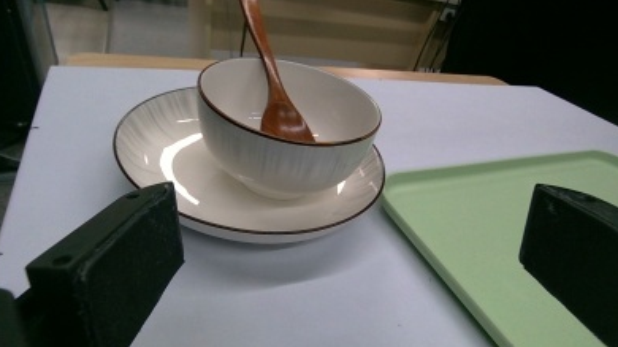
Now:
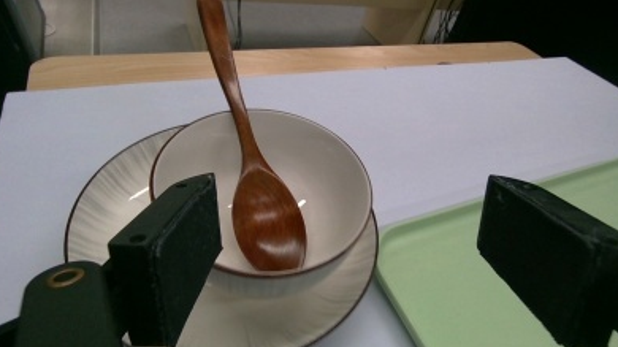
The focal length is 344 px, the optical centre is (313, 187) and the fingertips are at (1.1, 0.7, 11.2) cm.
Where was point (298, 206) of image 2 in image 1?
[312, 136]
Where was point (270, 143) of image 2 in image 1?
[292, 89]
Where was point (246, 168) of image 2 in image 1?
[272, 99]
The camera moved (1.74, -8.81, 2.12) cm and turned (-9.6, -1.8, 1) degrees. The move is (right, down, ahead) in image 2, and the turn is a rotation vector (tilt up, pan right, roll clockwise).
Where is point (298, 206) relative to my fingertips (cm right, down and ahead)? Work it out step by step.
Match in image 1: (312, 136)
Lens distortion: small
With the camera's turn undone = (312, 136) rotated by (9.6, 1.8, -1) degrees = (322, 75)
Parallax in y = 75 − 206 = -131 px
Pixels from centre = 75 − 187 = -112 px
Depth = (focal length × move down − pixels from centre × move ahead) ÷ parallax = (344 × (-8.81) − (-112) × 2.12) ÷ (-131) = (-3030.64 − (-237.44)) ÷ (-131) = -2793.2 ÷ (-131) = 21.3 cm
Right of the camera = (x − centre x) × depth ÷ focal length = (298 − 313) × 21.3 ÷ 344 = -0.9 cm
Down from the camera = (y − centre y) × depth ÷ focal length = (206 − 187) × 21.3 ÷ 344 = 1.2 cm
From the fingertips = (right, down, depth) − fingertips = (-0.9, 1.2, 21.3) − (1.1, 0.7, 11.2) = (-2.0, 0.5, 10.1) cm
Between the fingers? no
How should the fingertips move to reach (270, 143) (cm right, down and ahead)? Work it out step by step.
Match in image 1: (292, 89)
Lens distortion: small
With the camera's turn undone = (292, 89) rotated by (9.6, 1.8, -1) degrees = (299, 23)
Parallax in y = 23 − 143 = -120 px
Pixels from centre = 23 − 187 = -164 px
Depth = (focal length × move down − pixels from centre × move ahead) ÷ parallax = (344 × (-8.81) − (-164) × 2.12) ÷ (-120) = (-3030.64 − (-347.68)) ÷ (-120) = -2682.96 ÷ (-120) = 22.4 cm
Right of the camera = (x − centre x) × depth ÷ focal length = (270 − 313) × 22.4 ÷ 344 = -2.8 cm
Down from the camera = (y − centre y) × depth ÷ focal length = (143 − 187) × 22.4 ÷ 344 = -2.9 cm
From the fingertips = (right, down, depth) − fingertips = (-2.8, -2.9, 22.4) − (1.1, 0.7, 11.2) = (-3.9, -3.6, 11.2) cm
Between the fingers? no
